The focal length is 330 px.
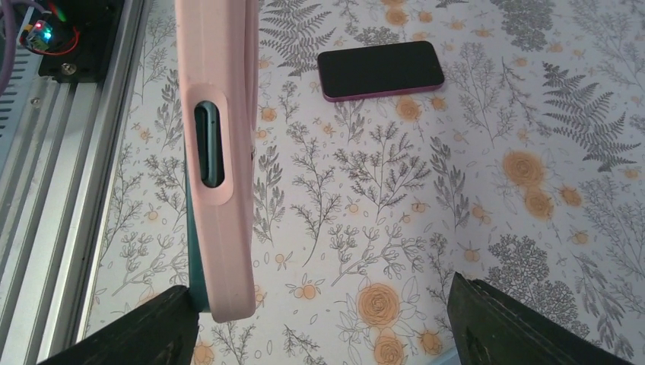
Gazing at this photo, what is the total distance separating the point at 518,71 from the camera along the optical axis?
407 mm

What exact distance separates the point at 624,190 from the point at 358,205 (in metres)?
0.29

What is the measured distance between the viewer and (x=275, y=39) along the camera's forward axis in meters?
0.41

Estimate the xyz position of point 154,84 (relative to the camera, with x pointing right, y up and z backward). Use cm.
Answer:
(-20.1, 12.1, -38.5)

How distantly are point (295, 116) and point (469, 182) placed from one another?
20.5 cm

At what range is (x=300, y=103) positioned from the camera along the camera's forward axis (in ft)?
1.25

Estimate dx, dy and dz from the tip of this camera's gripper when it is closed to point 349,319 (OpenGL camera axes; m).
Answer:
(0.021, -0.089, -0.203)

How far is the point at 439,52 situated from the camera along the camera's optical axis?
41.4cm

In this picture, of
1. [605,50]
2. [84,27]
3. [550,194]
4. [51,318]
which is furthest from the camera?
[605,50]

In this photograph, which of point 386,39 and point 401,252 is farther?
point 386,39

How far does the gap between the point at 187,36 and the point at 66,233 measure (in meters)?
0.34

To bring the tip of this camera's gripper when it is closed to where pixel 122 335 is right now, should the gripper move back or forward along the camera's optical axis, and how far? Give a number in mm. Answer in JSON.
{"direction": "back", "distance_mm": 30}

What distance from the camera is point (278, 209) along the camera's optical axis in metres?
0.33

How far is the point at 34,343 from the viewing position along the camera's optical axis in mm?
282

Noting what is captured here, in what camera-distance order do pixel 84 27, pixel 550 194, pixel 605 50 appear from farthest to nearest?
1. pixel 605 50
2. pixel 84 27
3. pixel 550 194

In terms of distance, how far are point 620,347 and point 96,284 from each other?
19.17 inches

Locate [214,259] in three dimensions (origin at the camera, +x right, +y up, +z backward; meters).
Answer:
(-0.028, -0.019, -0.083)

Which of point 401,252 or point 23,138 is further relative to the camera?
point 23,138

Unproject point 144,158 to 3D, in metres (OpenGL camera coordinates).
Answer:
(-0.194, 0.029, -0.350)

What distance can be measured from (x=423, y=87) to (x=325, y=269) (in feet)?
0.78

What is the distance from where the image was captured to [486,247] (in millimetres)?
326

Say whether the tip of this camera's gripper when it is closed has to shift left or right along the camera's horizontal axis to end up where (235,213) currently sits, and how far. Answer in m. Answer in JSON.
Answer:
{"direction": "left", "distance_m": 0.024}

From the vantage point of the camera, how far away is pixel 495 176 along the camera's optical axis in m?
0.35

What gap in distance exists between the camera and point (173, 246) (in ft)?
1.04

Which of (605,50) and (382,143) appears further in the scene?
(605,50)

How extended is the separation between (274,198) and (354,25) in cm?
25.7

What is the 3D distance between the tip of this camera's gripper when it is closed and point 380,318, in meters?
0.23
